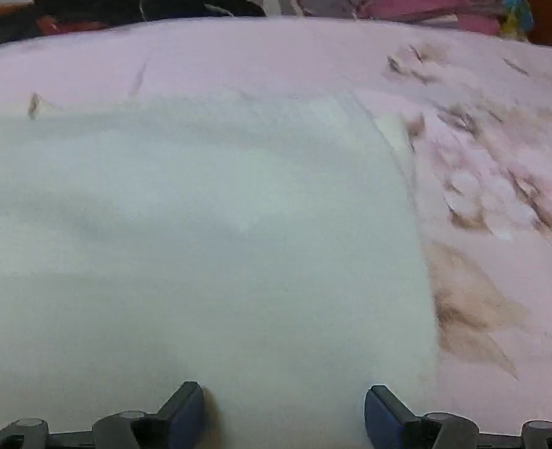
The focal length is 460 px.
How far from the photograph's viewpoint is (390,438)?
4.00 inches

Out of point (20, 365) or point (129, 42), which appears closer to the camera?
point (20, 365)

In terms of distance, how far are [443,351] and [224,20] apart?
42.3cm

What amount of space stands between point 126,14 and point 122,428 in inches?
49.95

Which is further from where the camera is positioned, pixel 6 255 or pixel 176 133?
pixel 176 133

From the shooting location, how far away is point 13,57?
418 millimetres

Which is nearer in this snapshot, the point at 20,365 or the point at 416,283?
the point at 20,365

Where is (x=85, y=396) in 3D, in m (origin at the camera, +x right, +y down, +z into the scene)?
(-0.061, 0.053, 0.132)

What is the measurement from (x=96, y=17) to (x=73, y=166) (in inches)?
44.54

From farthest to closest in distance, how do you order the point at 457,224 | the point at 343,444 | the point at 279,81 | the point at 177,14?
the point at 177,14 > the point at 279,81 > the point at 457,224 > the point at 343,444

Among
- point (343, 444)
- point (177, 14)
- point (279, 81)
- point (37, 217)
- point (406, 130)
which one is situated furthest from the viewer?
point (177, 14)

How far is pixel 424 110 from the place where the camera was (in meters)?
0.333

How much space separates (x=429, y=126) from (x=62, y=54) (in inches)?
13.78

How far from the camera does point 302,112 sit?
0.260m

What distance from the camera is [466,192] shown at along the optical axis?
0.851 feet

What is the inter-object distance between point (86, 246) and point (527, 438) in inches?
6.48

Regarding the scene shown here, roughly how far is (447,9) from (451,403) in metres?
1.263

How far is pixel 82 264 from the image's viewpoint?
0.169 meters

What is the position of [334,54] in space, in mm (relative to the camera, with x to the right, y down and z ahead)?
(52, -156, 403)

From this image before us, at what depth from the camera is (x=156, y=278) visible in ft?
0.546

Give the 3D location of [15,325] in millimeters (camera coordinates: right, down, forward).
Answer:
(-96, 34, 149)

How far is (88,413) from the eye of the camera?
12.8 cm

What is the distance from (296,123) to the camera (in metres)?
0.250
